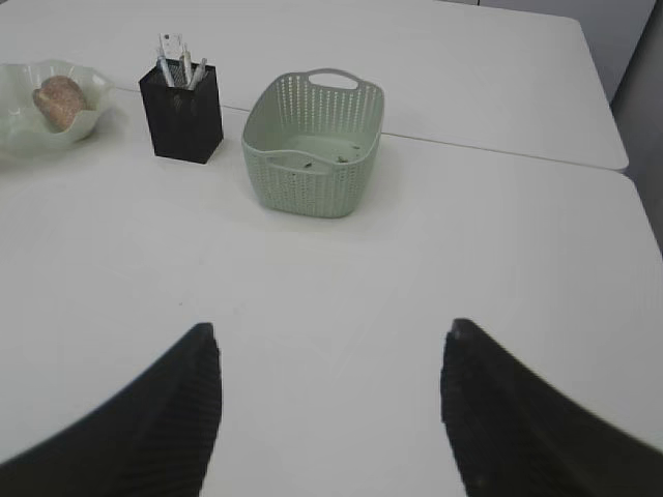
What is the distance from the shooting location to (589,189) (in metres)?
0.674

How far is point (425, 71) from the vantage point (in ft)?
3.006

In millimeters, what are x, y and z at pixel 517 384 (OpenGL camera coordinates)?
(31, -27, -87)

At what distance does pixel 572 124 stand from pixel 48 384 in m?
0.772

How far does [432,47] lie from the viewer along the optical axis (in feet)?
3.269

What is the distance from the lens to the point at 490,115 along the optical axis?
0.812 metres

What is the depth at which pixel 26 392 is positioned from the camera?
42.7cm

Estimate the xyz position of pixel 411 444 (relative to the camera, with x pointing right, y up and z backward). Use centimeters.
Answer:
(6.2, -17.2, -40.8)

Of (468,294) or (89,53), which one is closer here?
(468,294)

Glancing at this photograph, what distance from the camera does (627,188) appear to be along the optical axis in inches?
26.72

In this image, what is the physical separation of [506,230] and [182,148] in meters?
0.425

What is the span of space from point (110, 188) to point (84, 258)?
120 mm

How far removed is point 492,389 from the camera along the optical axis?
88 mm

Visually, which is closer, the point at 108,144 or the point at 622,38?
the point at 108,144

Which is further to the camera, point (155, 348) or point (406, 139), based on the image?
point (406, 139)

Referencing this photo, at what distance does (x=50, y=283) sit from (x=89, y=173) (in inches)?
7.39

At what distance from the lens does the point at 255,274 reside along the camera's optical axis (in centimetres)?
53.8

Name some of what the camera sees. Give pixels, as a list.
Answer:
- basket [311, 145]
